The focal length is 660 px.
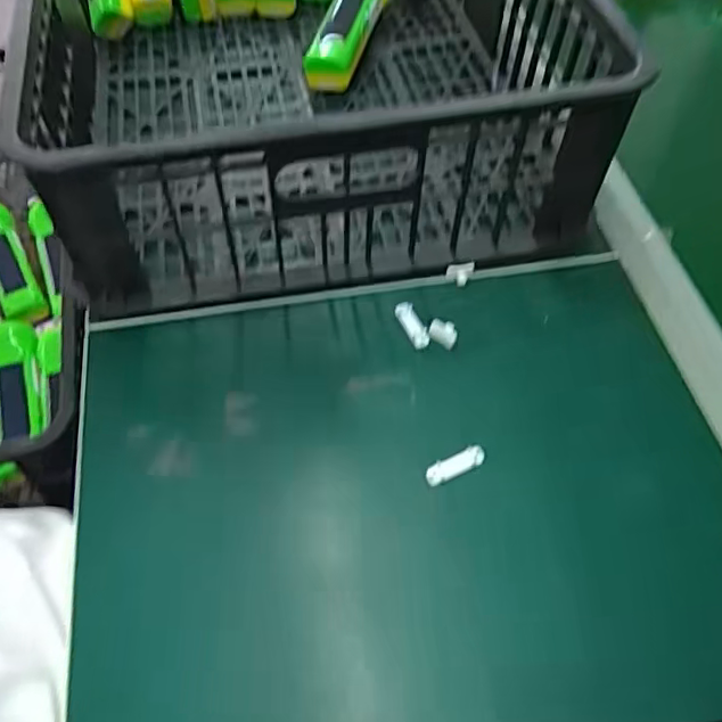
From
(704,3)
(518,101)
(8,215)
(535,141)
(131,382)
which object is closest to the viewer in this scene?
(518,101)

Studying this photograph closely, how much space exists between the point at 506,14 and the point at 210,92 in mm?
289

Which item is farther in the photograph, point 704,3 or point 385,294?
point 704,3

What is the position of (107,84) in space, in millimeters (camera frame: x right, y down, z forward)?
(-247, -269, 643)

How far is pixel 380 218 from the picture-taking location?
0.516 meters

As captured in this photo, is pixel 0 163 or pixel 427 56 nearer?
pixel 427 56

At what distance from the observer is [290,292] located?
18.97 inches

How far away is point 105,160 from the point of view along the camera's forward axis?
366 mm

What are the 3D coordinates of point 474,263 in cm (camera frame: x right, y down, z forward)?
(8.4, -7.3, 50.0)

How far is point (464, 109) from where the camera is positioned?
0.393 meters

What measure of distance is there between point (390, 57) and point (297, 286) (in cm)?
31.5

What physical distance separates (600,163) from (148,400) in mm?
349

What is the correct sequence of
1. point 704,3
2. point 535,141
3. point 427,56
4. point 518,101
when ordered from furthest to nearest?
point 704,3 > point 427,56 > point 535,141 > point 518,101

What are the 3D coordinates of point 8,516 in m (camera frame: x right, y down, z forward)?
(-0.258, 0.114, 0.474)

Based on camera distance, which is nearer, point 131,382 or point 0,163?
point 131,382

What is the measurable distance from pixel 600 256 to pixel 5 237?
2.170 feet

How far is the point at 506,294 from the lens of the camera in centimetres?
49.5

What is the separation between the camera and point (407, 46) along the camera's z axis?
67.8 centimetres

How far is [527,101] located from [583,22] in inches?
5.80

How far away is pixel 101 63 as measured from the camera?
2.140ft

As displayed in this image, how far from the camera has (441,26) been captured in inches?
27.37

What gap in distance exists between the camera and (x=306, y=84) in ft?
2.107

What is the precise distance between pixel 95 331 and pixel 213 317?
85 millimetres
